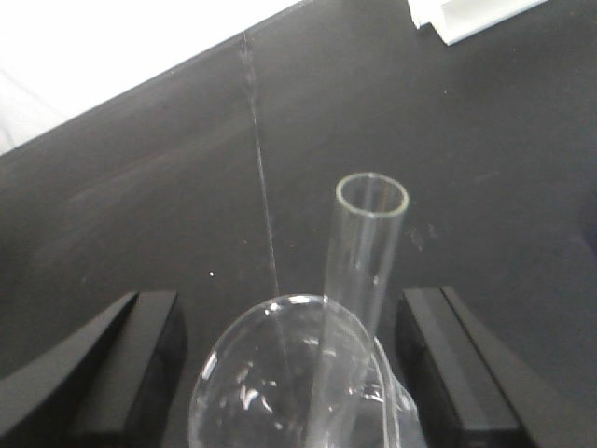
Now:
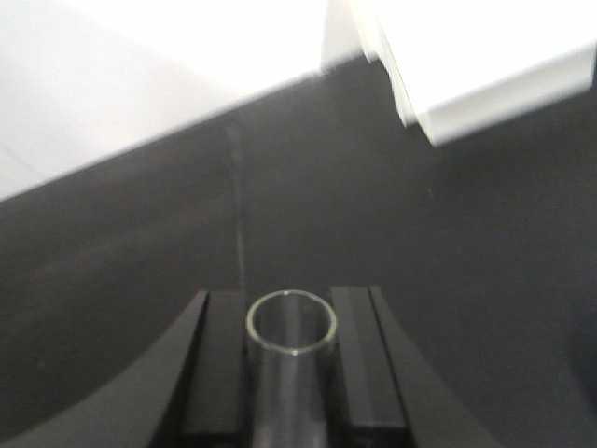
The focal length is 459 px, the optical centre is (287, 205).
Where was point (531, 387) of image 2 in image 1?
[542, 256]
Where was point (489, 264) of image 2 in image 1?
[503, 152]
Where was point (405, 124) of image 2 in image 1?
[417, 25]
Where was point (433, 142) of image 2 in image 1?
[446, 40]
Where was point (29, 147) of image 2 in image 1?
[48, 87]
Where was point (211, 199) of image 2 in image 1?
[228, 121]
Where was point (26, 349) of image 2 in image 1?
[71, 269]
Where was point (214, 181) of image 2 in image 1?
[230, 104]
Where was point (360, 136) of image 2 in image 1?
[373, 44]
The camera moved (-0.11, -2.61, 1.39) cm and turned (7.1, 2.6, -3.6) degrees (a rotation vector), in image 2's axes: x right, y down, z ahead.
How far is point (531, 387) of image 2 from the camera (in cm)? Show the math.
Match in image 1: (542, 256)
Lens distortion: small
Without the rotation = (542, 256) rotated by (-7.1, -2.6, 3.6) degrees = (516, 328)
Shift in y = 328 - 387 = -59 px
Pixels from centre = 328 - 205 = 123 px
Depth = (focal length · move down - pixels from centre · move ahead) / shift = (459 · (-2.61) - 123 · 1.39) / (-59) = (-1197.99 - 170.97) / (-59) = -1368.96 / (-59) = 23.2 cm
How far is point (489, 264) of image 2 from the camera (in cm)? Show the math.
Match in image 1: (503, 152)
Lens distortion: small
Without the rotation = (503, 152) rotated by (-7.1, -2.6, 3.6) degrees = (478, 222)
Shift in y = 222 - 264 = -42 px
Pixels from centre = 222 - 205 = 17 px
Depth = (focal length · move down - pixels from centre · move ahead) / shift = (459 · (-2.61) - 17 · 1.39) / (-42) = (-1197.99 - 23.63) / (-42) = -1221.62 / (-42) = 29.1 cm
